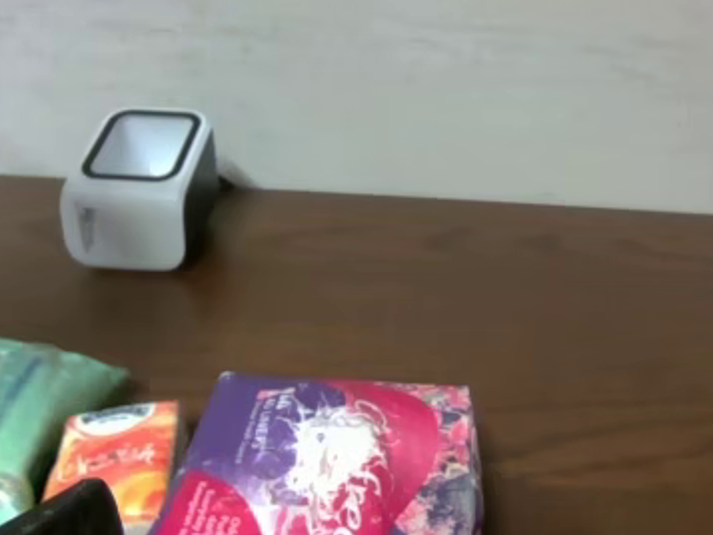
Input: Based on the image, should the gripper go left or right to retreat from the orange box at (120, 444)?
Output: right
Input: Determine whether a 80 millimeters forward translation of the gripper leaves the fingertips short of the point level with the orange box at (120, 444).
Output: yes
